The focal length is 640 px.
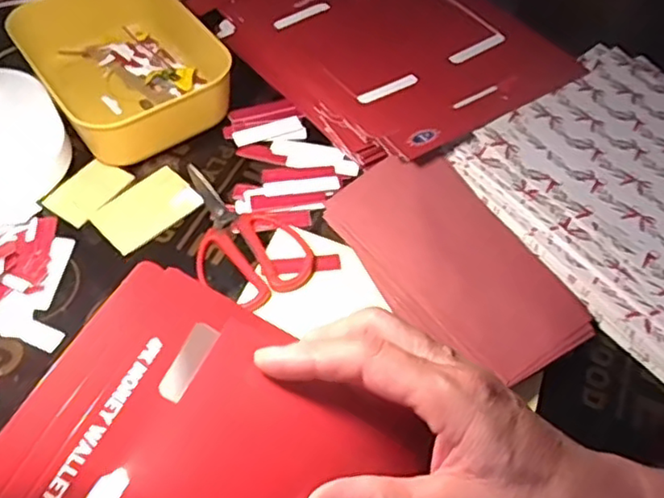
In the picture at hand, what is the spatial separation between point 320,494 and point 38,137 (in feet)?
1.281

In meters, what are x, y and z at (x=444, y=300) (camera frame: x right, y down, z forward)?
(0.078, 0.035, 0.441)

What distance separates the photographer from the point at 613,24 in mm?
1361

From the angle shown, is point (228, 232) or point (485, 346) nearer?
point (485, 346)

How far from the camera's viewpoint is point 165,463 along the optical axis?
0.262 m

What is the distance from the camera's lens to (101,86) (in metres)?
0.582

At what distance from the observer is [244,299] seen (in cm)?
45.6

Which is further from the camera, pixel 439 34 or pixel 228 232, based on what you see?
pixel 439 34

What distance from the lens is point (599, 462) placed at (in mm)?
297

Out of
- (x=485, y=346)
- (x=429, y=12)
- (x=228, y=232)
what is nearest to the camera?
(x=485, y=346)

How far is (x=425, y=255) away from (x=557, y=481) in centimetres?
21.6

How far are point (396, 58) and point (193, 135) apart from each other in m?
0.185

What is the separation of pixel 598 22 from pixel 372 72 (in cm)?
109.0

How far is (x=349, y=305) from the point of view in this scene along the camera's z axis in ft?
1.500

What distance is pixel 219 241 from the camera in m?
0.482

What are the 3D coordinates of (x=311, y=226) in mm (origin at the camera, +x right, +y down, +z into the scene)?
(-16, -17, 494)

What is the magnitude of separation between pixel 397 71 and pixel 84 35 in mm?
314

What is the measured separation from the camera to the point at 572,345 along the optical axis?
0.420 m

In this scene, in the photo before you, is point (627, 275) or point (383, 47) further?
point (383, 47)

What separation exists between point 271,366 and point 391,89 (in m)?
0.312

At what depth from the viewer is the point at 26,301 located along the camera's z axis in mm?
451

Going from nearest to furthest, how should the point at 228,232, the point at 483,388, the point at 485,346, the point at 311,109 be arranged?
the point at 483,388 < the point at 485,346 < the point at 228,232 < the point at 311,109

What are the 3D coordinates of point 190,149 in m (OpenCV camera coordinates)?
(-0.120, -0.085, 0.543)
